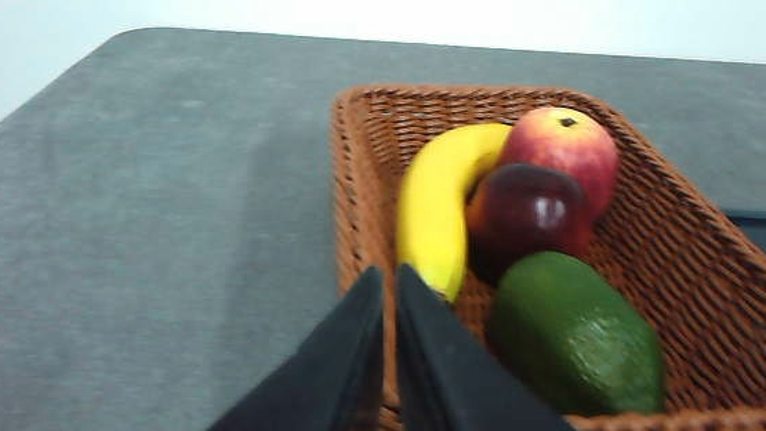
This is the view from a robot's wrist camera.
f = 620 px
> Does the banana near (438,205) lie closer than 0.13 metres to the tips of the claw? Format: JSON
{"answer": false}
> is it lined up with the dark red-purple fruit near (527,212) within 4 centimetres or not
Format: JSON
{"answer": false}
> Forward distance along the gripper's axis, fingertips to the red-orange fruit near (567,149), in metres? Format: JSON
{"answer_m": 0.218}
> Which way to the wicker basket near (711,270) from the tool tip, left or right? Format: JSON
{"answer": "right"}
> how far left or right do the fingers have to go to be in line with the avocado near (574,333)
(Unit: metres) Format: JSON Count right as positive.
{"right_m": 0.070}
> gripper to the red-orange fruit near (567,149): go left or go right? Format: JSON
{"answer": "right"}
